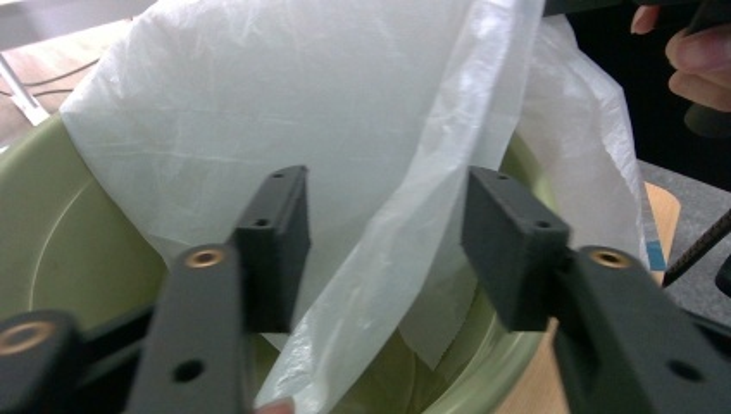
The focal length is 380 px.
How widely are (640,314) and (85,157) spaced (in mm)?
214

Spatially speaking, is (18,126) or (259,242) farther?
(18,126)

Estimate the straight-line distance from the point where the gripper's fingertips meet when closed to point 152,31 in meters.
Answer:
0.138

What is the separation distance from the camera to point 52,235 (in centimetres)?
15.9

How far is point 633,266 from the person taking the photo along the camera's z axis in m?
0.072

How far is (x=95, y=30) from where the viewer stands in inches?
83.29

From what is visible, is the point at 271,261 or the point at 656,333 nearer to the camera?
the point at 656,333

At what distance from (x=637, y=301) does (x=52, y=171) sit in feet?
0.688

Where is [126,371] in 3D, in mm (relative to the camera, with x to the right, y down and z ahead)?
(-39, 27, 61)

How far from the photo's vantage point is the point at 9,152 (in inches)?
5.82

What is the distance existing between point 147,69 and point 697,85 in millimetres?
251

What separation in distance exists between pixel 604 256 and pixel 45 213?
0.660 feet

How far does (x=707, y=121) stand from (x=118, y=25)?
2.700 m

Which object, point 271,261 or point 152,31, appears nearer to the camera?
point 271,261

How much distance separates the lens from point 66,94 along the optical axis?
165.8 centimetres

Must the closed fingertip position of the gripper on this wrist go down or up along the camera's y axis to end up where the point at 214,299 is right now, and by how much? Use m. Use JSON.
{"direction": "down", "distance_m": 0.021}

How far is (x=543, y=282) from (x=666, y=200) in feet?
1.529

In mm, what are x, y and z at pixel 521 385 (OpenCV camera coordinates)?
(117, 134, 278)

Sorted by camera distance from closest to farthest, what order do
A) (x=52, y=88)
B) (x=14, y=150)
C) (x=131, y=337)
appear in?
(x=131, y=337)
(x=14, y=150)
(x=52, y=88)

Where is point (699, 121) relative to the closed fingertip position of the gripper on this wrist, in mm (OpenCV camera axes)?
(162, -38, 77)

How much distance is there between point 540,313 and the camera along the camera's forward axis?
0.080 metres

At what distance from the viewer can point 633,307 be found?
61 millimetres

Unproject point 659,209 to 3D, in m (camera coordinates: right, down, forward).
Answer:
(0.331, 0.003, 0.417)

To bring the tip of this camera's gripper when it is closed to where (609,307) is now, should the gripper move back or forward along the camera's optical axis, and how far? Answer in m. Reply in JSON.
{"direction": "back", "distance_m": 0.048}

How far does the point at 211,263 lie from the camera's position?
0.242 ft

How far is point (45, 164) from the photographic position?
158 mm

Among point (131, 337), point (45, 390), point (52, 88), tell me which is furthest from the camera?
point (52, 88)
